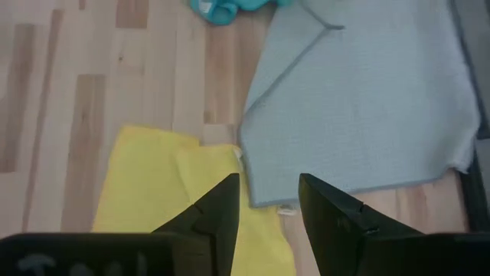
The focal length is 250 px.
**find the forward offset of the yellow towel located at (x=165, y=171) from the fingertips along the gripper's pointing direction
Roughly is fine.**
20 cm.

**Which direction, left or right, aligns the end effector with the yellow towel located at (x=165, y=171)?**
Left.

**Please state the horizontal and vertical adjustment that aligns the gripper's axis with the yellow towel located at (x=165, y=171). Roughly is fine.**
Left: 12 cm, down: 10 cm.

